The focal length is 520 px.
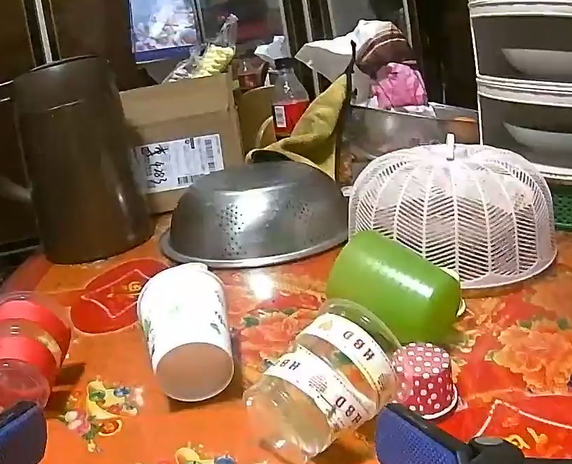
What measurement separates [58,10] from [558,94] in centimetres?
109.1

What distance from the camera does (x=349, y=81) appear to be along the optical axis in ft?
2.48

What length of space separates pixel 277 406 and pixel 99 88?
1.634ft

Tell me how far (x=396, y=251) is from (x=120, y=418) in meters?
0.23

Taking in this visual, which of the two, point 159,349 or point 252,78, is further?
point 252,78

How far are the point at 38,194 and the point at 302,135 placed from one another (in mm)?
380

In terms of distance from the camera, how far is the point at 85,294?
1.746ft

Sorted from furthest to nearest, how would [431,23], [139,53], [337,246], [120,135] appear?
[431,23]
[139,53]
[120,135]
[337,246]

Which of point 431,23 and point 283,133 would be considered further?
point 431,23

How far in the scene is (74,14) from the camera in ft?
3.61

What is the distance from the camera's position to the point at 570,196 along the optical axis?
0.54m

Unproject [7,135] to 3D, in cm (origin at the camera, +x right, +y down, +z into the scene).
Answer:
(-36.4, -13.8, 61.1)

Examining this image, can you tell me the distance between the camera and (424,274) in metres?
0.35

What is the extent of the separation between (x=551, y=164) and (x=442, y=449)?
0.57 m

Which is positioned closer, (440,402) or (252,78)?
(440,402)

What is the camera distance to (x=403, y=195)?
458 millimetres

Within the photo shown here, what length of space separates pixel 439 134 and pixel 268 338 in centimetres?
47.1

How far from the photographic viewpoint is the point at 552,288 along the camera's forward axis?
433 millimetres

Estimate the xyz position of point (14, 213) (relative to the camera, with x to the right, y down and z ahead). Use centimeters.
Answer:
(-71.0, -6.1, 123.4)

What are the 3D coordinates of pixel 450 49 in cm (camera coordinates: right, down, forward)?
(43.7, -47.7, 124.9)

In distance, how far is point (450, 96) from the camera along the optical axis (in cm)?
129.9

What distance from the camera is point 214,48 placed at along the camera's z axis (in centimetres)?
78.5

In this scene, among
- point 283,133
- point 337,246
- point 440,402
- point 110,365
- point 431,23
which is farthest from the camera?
point 431,23
